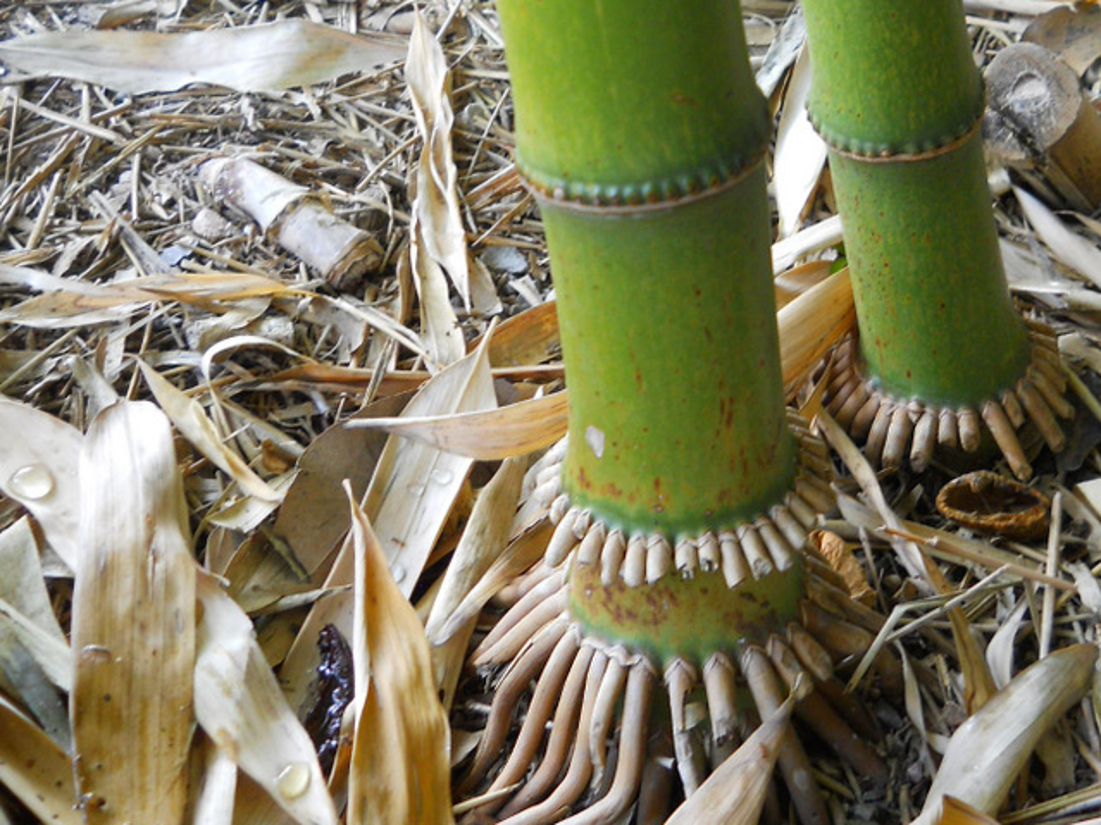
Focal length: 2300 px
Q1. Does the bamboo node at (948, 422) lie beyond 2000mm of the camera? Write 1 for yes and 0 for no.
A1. 0

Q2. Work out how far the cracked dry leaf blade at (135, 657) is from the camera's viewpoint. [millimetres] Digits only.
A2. 676

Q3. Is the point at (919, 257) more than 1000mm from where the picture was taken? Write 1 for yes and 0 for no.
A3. 0

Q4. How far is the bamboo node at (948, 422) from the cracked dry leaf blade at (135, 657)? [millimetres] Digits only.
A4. 267

